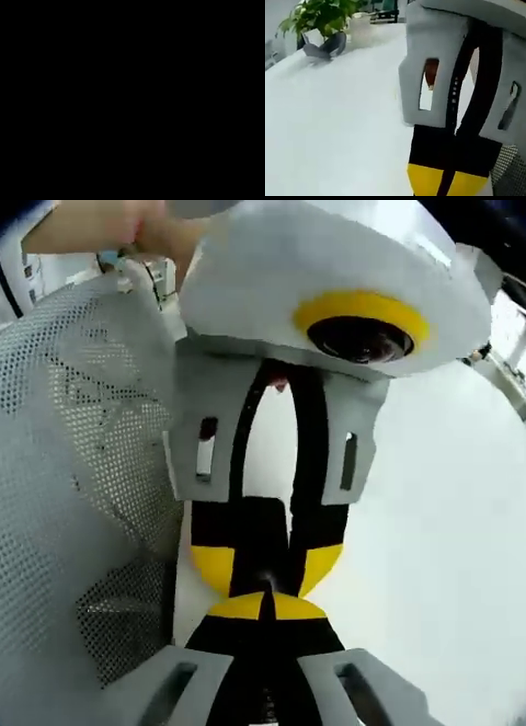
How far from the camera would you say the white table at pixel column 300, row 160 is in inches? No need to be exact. Roughly 7 inches from the viewpoint.
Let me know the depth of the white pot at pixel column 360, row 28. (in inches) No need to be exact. Looks like 22 inches.
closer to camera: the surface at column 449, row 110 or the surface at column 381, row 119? It looks like the surface at column 449, row 110 is nearer.
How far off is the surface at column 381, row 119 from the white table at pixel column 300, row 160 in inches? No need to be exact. About 5 inches.
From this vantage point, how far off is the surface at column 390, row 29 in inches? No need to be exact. Looks like 41 inches.
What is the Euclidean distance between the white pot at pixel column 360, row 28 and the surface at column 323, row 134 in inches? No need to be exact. Around 19 inches, point to point.
